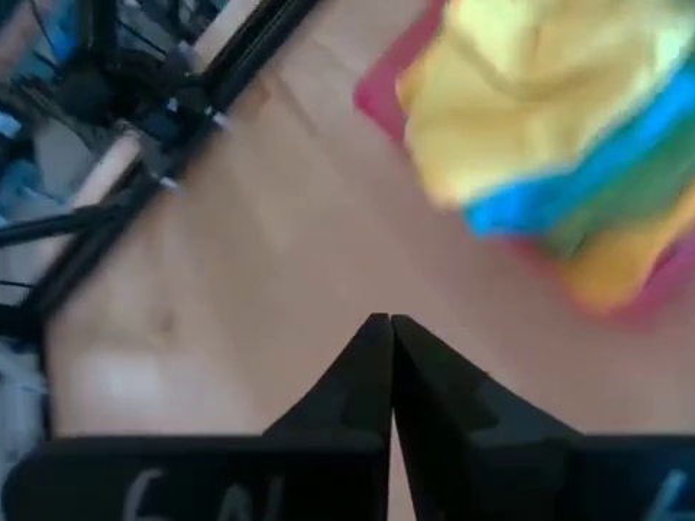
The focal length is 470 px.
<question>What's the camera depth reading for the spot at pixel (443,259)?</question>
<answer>35.5 centimeters</answer>
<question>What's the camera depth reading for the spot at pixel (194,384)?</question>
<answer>46.1 centimeters</answer>
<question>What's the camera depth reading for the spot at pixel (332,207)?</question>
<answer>43.7 centimeters</answer>
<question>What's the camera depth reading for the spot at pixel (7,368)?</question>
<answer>61.4 centimeters</answer>
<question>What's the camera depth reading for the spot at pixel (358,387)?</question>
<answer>6.8 centimeters</answer>
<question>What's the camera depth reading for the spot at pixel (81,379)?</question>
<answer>57.6 centimeters</answer>
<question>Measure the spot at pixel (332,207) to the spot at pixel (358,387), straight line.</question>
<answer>37.5 centimeters</answer>
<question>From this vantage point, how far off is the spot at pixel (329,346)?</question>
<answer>38.7 centimeters</answer>
